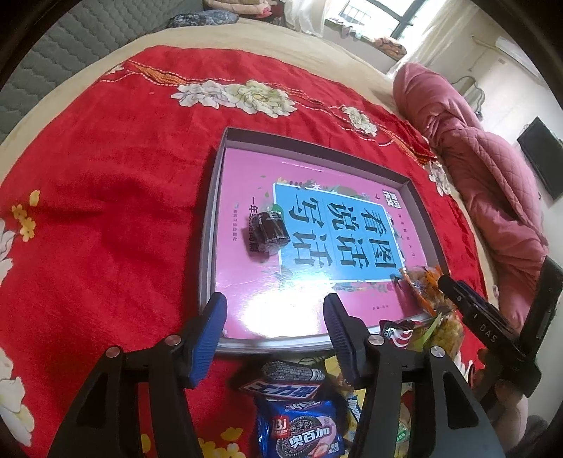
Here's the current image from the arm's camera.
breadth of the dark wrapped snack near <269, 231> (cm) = 2.7
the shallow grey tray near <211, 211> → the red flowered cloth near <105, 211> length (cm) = 10.7
